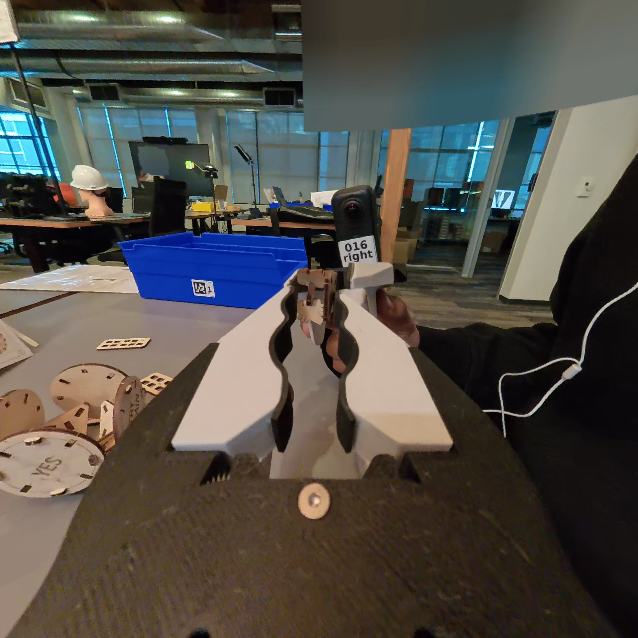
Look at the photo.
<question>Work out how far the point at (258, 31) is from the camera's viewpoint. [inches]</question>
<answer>133.4 inches</answer>
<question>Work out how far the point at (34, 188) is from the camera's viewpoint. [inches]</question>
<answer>72.1 inches</answer>
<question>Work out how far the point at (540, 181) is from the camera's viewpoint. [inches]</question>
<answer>91.1 inches</answer>
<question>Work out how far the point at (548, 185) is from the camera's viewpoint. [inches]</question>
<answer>88.3 inches</answer>
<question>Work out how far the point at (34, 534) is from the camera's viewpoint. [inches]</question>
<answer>5.9 inches</answer>
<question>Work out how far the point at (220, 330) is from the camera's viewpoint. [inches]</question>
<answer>15.6 inches</answer>
